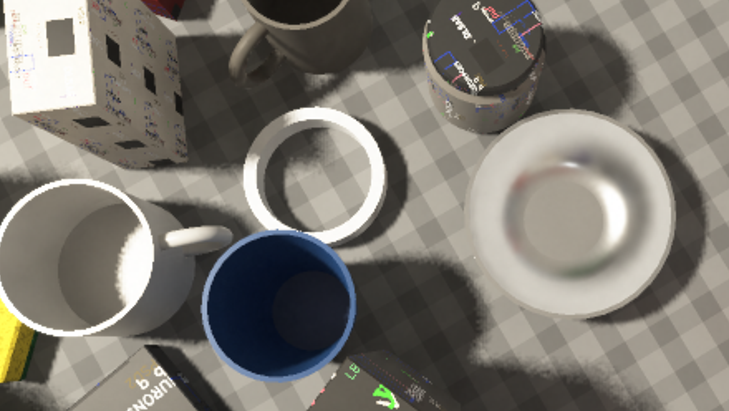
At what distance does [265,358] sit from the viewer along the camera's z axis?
54.9cm

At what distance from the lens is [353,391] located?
405 millimetres

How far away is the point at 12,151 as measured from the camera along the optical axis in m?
0.66

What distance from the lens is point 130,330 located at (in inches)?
23.42

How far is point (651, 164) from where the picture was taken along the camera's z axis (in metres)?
0.57

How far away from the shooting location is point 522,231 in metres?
0.61

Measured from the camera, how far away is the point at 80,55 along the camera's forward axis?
0.49 metres

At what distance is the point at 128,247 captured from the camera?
636 millimetres

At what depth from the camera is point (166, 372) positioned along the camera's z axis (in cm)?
59.9
